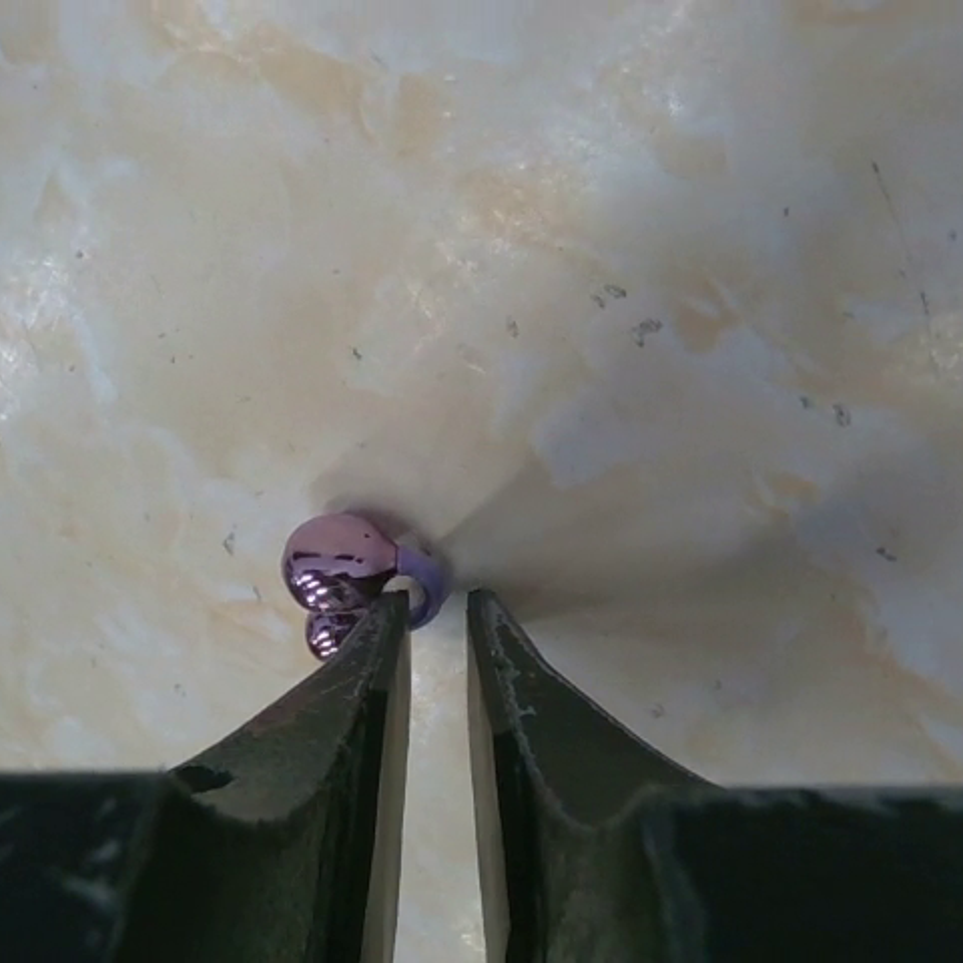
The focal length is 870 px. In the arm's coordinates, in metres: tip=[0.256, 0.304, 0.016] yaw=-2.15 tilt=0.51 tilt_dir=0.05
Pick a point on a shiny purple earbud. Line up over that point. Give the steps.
Shiny purple earbud: at (342, 564)
Spot straight below the gripper: (447, 595)
Offset right in the image ~ -0.017 m
Offset up in the image ~ 0.007 m
Image right, in the arm's axes = (cos(yaw), sin(yaw)) = (cos(-2.15), sin(-2.15)) = (-0.547, -0.837)
Image up, in the arm's axes = (-sin(yaw), cos(yaw)) = (0.837, -0.547)
Move = offset right * image right + offset up * image up = -0.017 * (-0.547, -0.837) + 0.007 * (0.837, -0.547) = (0.015, 0.010) m
New position = tip + move = (0.256, 0.304) + (0.015, 0.010) = (0.271, 0.314) m
Distance to move = sqrt(0.015**2 + 0.010**2) = 0.018 m
Lined up before moving (within 0.02 m)? 0.018 < 0.02, so yes
